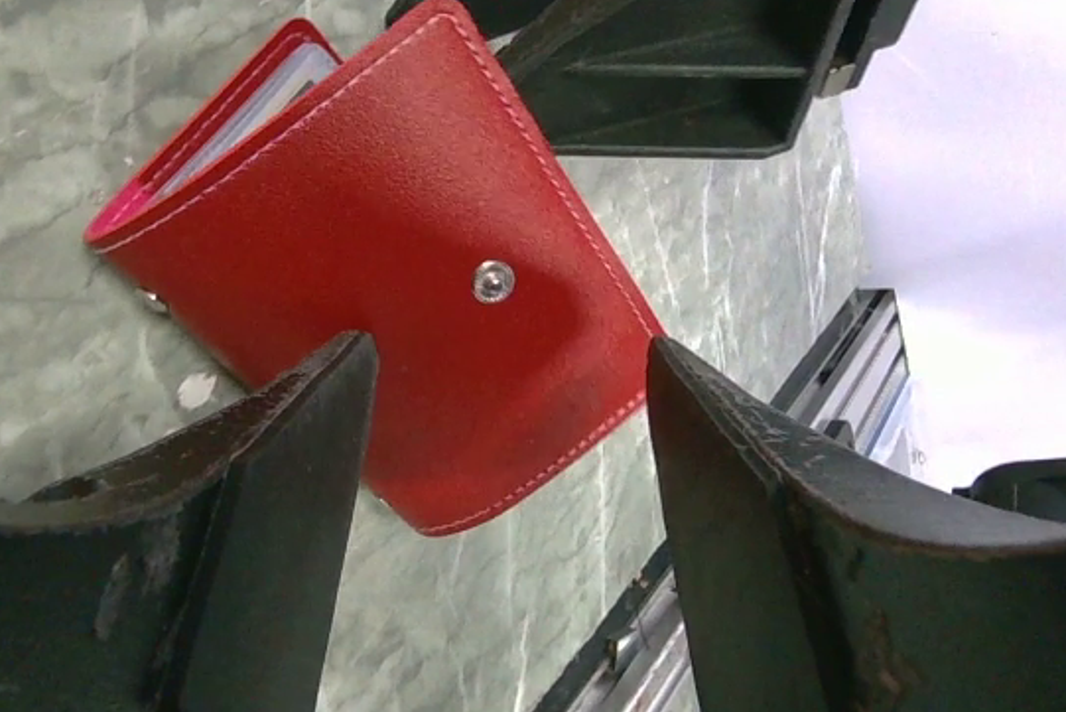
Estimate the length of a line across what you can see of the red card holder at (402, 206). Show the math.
Real size ~ 11.1 cm
Opposite edges: (231, 82), (594, 444)
Size in pixels = sqrt((594 - 231)**2 + (444 - 82)**2) = 513 px
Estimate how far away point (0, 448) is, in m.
0.13
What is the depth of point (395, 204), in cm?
14.2
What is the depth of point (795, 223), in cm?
45.1
